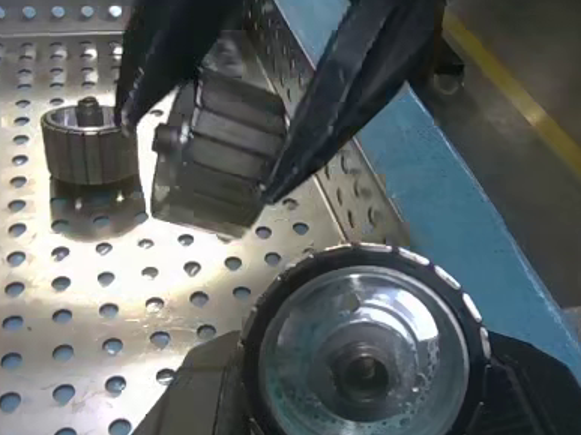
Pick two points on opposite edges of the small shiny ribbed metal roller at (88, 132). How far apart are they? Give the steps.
Physical size ≈ 3.2 cm
Edges: (86, 98), (92, 183)
Size in the image = √((92 - 86)² + (183 - 98)²) = 85 px
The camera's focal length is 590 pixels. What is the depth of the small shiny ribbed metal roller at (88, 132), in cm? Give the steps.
Distance from the camera = focal length · physical size / size in the image = 590 · 3.2 / 85 = 22.2 cm
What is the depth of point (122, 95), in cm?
12.4
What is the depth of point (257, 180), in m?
0.13
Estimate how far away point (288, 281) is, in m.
0.09
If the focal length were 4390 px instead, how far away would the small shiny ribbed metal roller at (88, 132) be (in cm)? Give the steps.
Distance from the camera = focal length · physical size / size in the image = 4390 · 3.2 / 85 = 165.3 cm
